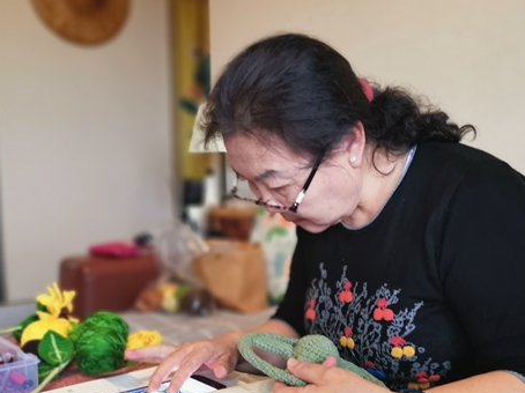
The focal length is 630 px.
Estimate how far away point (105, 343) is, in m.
0.93
